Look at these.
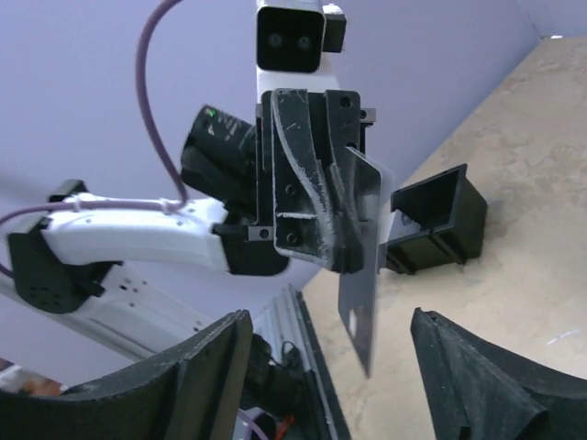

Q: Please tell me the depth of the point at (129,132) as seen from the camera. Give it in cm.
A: Approx. 72.3 cm.
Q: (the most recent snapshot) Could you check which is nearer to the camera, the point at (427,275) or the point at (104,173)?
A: The point at (427,275).
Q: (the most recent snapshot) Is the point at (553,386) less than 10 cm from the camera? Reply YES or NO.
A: YES.
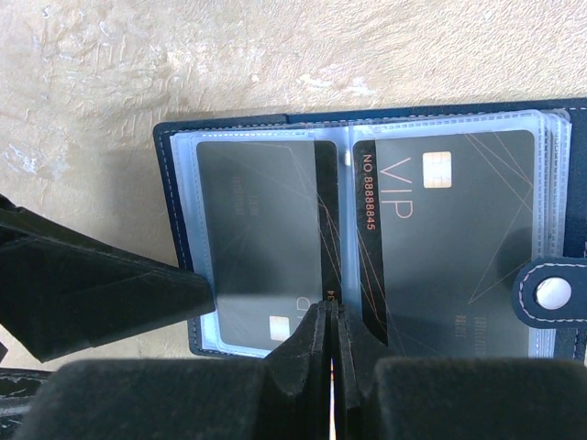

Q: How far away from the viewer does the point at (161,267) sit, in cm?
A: Approx. 16.2 cm.
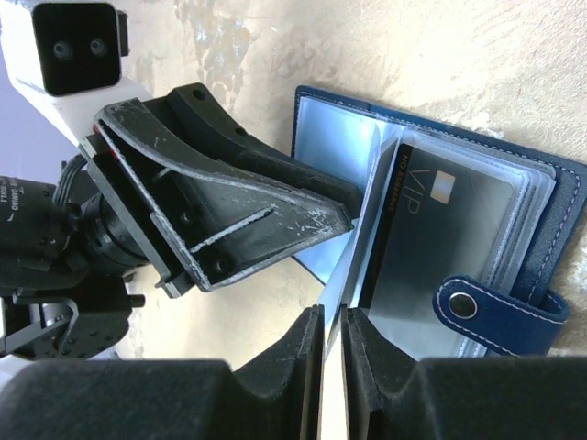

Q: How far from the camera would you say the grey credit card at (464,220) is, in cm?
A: Approx. 14.7 cm.
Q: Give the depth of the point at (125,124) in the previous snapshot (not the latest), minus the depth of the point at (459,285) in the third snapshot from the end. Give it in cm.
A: -33.2 cm.
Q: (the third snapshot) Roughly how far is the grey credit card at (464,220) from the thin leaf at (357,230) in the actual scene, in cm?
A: Approx. 4.9 cm.
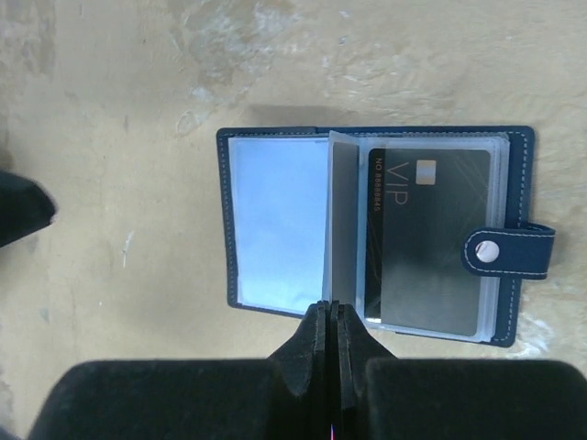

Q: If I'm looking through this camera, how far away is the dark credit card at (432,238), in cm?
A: Approx. 17.9 cm.
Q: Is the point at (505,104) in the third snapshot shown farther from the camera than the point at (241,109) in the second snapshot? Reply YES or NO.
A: NO.
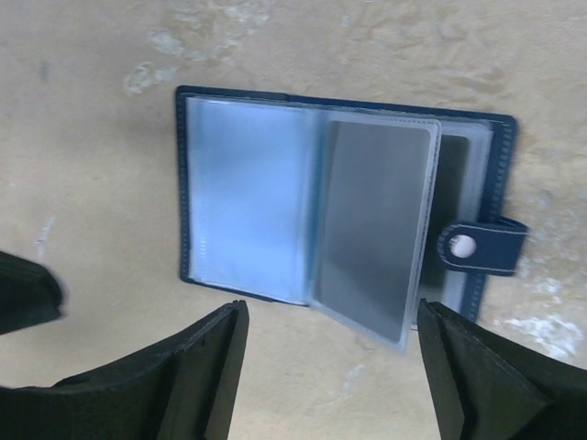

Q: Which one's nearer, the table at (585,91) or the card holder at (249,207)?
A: The table.
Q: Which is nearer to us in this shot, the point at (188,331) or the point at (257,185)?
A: The point at (188,331).
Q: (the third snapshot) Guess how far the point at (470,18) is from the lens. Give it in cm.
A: Approx. 14.4 cm.
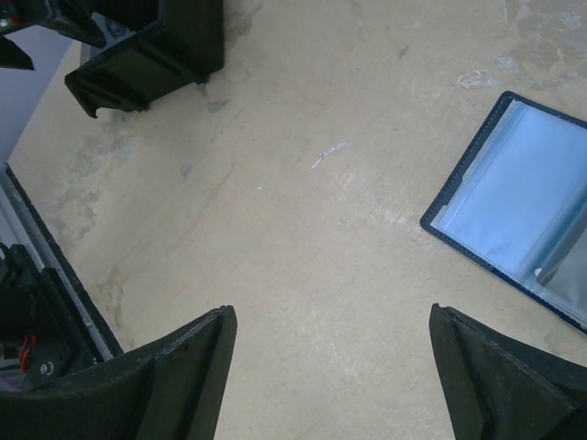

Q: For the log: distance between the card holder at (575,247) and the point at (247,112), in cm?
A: Approx. 28.9 cm.
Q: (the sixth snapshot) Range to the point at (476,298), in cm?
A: Approx. 23.8 cm.
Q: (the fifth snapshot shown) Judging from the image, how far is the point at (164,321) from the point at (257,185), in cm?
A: Approx. 10.9 cm.
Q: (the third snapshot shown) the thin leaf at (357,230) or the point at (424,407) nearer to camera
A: The point at (424,407).
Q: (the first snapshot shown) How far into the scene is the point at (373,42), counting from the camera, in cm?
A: Approx. 72.0 cm.
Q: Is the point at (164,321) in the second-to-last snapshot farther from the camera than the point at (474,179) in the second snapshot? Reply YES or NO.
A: YES.
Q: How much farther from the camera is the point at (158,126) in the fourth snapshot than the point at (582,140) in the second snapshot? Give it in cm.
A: 18.5 cm.
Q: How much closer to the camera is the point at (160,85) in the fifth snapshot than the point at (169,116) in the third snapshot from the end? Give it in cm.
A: 7.2 cm.
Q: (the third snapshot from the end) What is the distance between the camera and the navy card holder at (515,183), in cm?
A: Approx. 16.4 cm.
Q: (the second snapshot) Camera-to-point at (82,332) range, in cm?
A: Approx. 16.6 cm.
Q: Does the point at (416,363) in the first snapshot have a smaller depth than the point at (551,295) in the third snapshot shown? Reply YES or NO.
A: NO.
